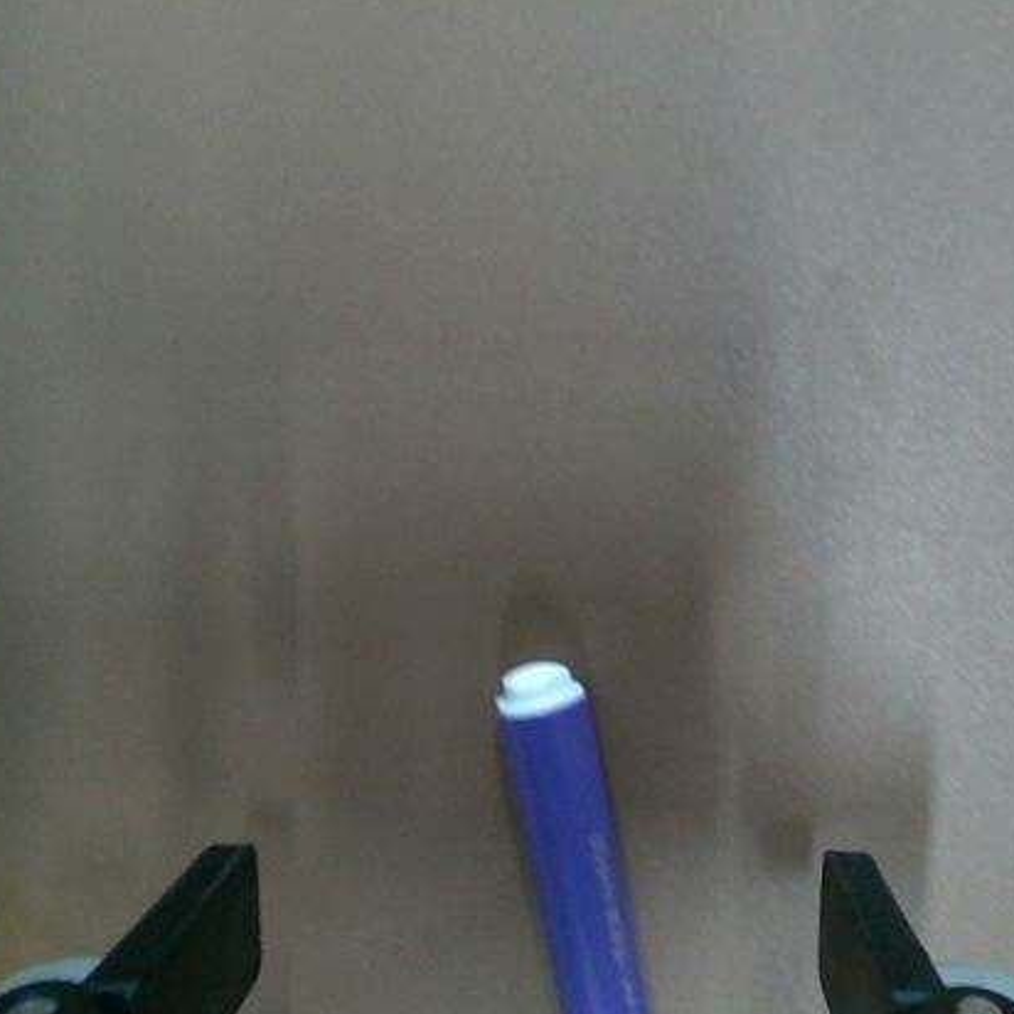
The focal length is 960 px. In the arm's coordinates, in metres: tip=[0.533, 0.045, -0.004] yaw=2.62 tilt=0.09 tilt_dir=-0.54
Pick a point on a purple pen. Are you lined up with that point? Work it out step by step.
Purple pen: at (542, 710)
Where the gripper would land: (543, 873)
Offset right in the picture ≈ 0.001 m
Offset up in the picture ≈ 0.029 m
Picture right, in the arm's axes = (cos(yaw), sin(yaw)) = (cos(2.62), sin(2.62)) = (-0.867, 0.498)
Picture up, in the arm's axes = (-sin(yaw), cos(yaw)) = (-0.498, -0.867)
Move = offset right · picture right + offset up · picture up = 0.001 · (-0.867, 0.498) + 0.029 · (-0.498, -0.867) = (-0.015, -0.025) m
New position = tip + move = (0.533, 0.045) + (-0.015, -0.025) = (0.518, 0.020) m
Length of the move = √((-0.015)² + (-0.025)²) = 0.029 m
Lined up (within 0.02 m)? 0.029 ≥ 0.02, so no
